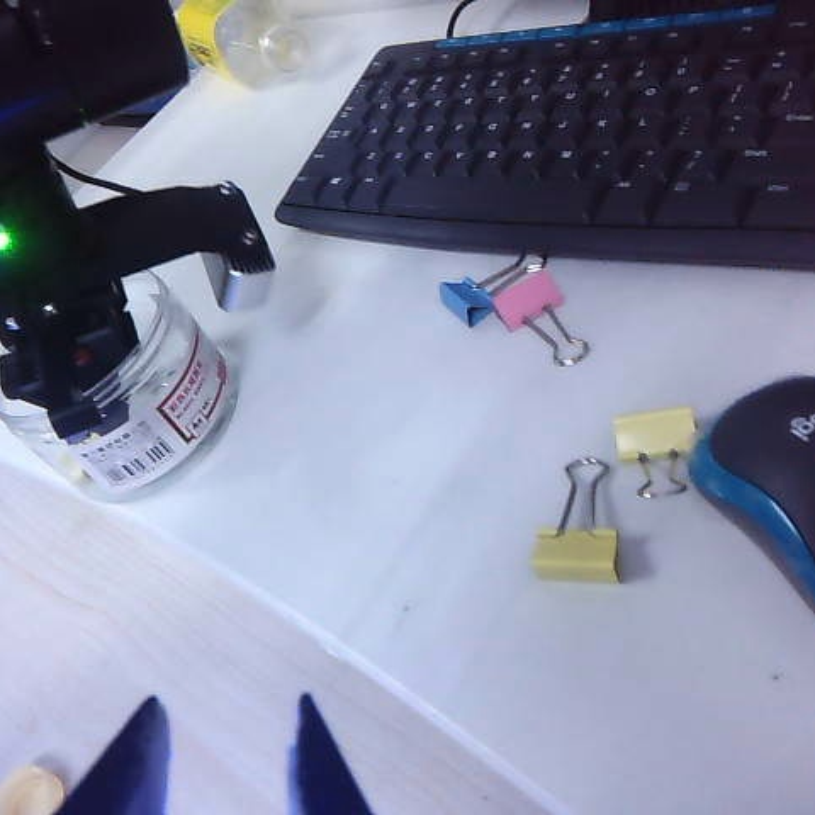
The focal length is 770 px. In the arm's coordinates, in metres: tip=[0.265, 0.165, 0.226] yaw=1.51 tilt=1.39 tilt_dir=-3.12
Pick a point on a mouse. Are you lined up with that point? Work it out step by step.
Mouse: at (781, 477)
Where the gripper would land, going straight down: below the picture
Offset right in the picture ≈ 0.099 m
Offset up in the picture ≈ 0.099 m
Picture right, in the arm's axes = (cos(yaw), sin(yaw)) = (cos(1.51), sin(1.51)) = (0.061, 0.998)
Picture up, in the arm's axes = (-sin(yaw), cos(yaw)) = (-0.998, 0.061)
Move = offset right × picture right + offset up × picture up = 0.099 × (0.061, 0.998) + 0.099 × (-0.998, 0.061) = (-0.093, 0.105) m
Goal = tip + move = (0.265, 0.165) + (-0.093, 0.105) = (0.172, 0.270) m
Length of the move = √((-0.093)² + 0.105²) = 0.140 m
Lined up (within 0.02 m)? 0.140 ≥ 0.02, so no
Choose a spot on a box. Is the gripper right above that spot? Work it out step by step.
Box: at (153, 399)
Where the gripper would land, going straight down: below the picture
Offset right in the picture ≈ -0.112 m
Offset up in the picture ≈ 0.205 m
Picture right, in the arm's axes = (cos(yaw), sin(yaw)) = (cos(1.51), sin(1.51)) = (0.061, 0.998)
Picture up, in the arm's axes = (-sin(yaw), cos(yaw)) = (-0.998, 0.061)
Move = offset right × picture right + offset up × picture up = -0.112 × (0.061, 0.998) + 0.205 × (-0.998, 0.061) = (-0.211, -0.099) m
Goal = tip + move = (0.265, 0.165) + (-0.211, -0.099) = (0.054, 0.066) m
Length of the move = √((-0.211)² + (-0.099)²) = 0.233 m
Lined up (within 0.02 m)? 0.233 ≥ 0.02, so no
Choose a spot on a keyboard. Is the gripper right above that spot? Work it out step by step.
Keyboard: at (603, 128)
Where the gripper would land, going straight down: below the picture
Offset right in the picture ≈ 0.104 m
Offset up in the picture ≈ 0.302 m
Picture right, in the arm's axes = (cos(yaw), sin(yaw)) = (cos(1.51), sin(1.51)) = (0.061, 0.998)
Picture up, in the arm's axes = (-sin(yaw), cos(yaw)) = (-0.998, 0.061)
Move = offset right × picture right + offset up × picture up = 0.104 × (0.061, 0.998) + 0.302 × (-0.998, 0.061) = (-0.295, 0.122) m
Goal = tip + move = (0.265, 0.165) + (-0.295, 0.122) = (-0.030, 0.287) m
Length of the move = √((-0.295)² + 0.122²) = 0.319 m
Lined up (within 0.02 m)? 0.319 ≥ 0.02, so no
